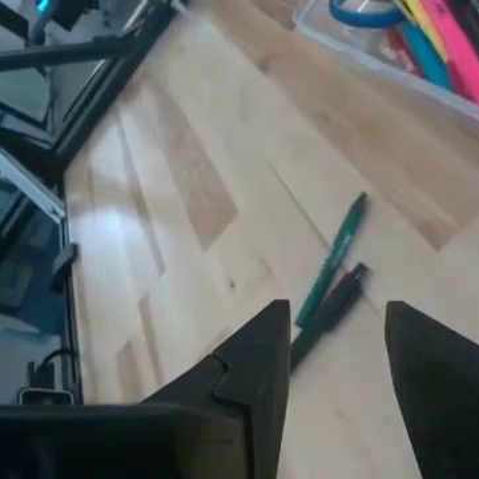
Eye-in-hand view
- Which side of centre would the blue-handled scissors located at <383, 19> appear on in a copy of this photo wrongly mirrored left-to-right once, right or left?
- left
- Would shoving the blue-handled scissors located at <383, 19> rightward bring it closer to the middle of the picture?
- no
